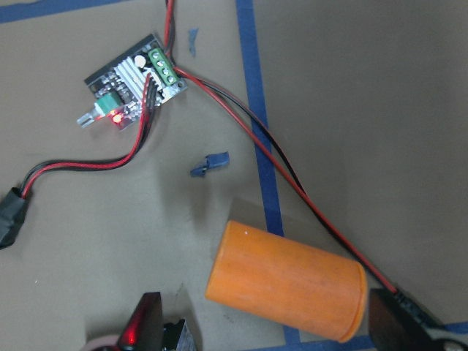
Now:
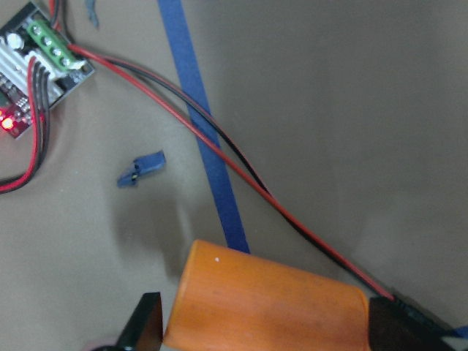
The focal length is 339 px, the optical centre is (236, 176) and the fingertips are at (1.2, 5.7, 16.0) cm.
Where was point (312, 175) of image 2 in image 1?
[339, 183]
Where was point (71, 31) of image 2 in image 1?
[174, 57]
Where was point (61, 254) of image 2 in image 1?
[138, 223]
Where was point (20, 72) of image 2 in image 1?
[135, 82]
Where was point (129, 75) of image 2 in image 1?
[212, 93]
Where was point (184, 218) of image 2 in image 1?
[237, 205]
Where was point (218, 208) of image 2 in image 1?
[264, 200]
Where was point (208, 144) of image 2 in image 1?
[263, 150]
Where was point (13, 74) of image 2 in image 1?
[130, 83]
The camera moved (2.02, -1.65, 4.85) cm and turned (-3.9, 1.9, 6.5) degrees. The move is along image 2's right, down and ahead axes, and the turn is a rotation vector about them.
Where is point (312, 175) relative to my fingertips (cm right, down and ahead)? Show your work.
In image 1: (339, 183)
Lens distortion: small
Without the rotation = (339, 183) rotated by (3.9, -1.9, -6.5) degrees = (326, 149)
Parallax in y = 149 - 175 = -26 px
Pixels from centre = 149 - 176 = -27 px
Depth = (focal length * move down - pixels from centre * move ahead) / parallax = (339 * (-1.65) - (-27) * 4.85) / (-26) = (-559.35 - (-130.95)) / (-26) = -428.4 / (-26) = 16.5 cm
Right of the camera = (x - centre x) * depth / focal length = (312 - 236) * 16.5 / 339 = 3.7 cm
Down from the camera = (y - centre y) * depth / focal length = (175 - 176) * 16.5 / 339 = 0.0 cm
From the fingertips = (right, down, depth) - fingertips = (3.7, 0.0, 16.5) - (1.2, 5.7, 16.0) = (2.5, -5.7, 0.5) cm
Would the fingertips close on that exact spot? no
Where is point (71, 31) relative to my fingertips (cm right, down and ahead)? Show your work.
In image 1: (174, 57)
Lens distortion: small
Without the rotation = (174, 57) rotated by (3.9, -1.9, -6.5) degrees = (146, 38)
Parallax in x = 146 - 71 = 75 px
Pixels from centre = 146 - 236 = -90 px
Depth = (focal length * move right - pixels from centre * move ahead) / parallax = (339 * 2.02 - (-90) * 4.85) / 75 = (684.78 - (-436.5)) / 75 = 1121.28 / 75 = 15.0 cm
Right of the camera = (x - centre x) * depth / focal length = (71 - 236) * 15.0 / 339 = -7.3 cm
Down from the camera = (y - centre y) * depth / focal length = (31 - 176) * 15.0 / 339 = -6.4 cm
From the fingertips = (right, down, depth) - fingertips = (-7.3, -6.4, 15.0) - (1.2, 5.7, 16.0) = (-8.5, -12.1, -1.0) cm
Would the fingertips close on that exact spot? no
